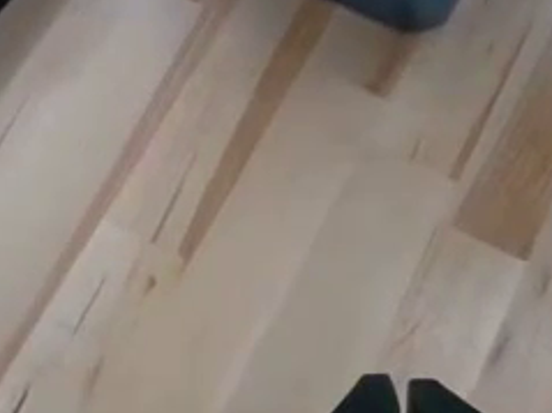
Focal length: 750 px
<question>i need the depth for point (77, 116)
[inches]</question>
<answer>14.1 in.</answer>
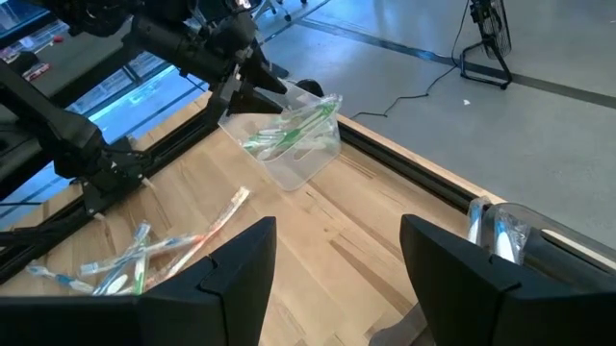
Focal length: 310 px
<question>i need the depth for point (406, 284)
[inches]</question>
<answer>13.5 in.</answer>
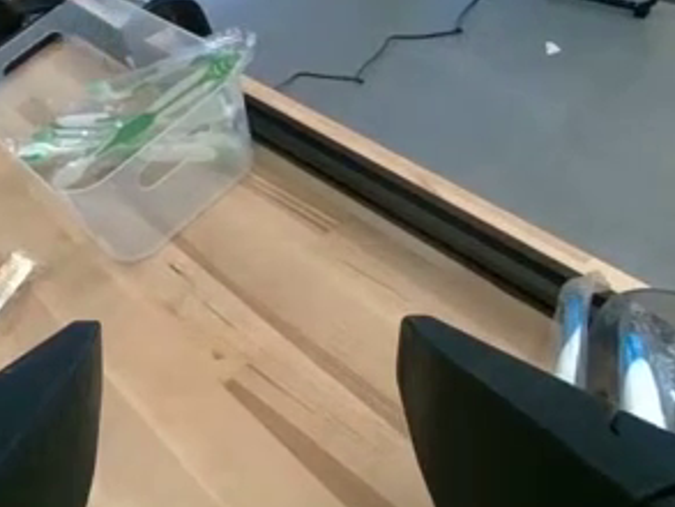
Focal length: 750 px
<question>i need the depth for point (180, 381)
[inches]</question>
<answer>16.3 in.</answer>
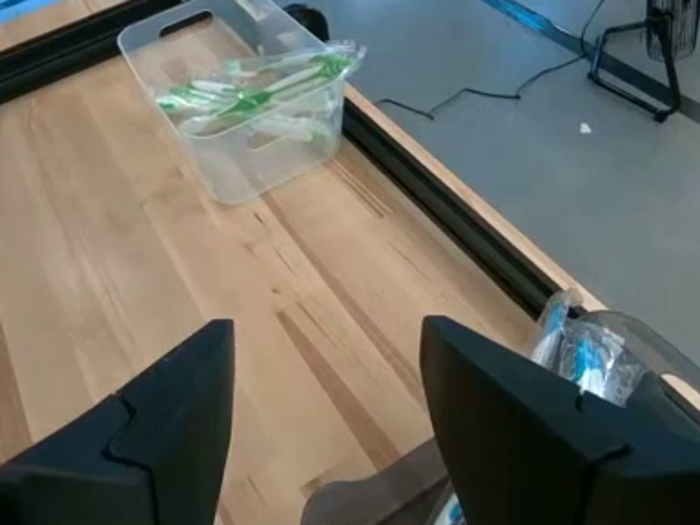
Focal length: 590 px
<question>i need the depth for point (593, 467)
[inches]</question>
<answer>2.4 in.</answer>
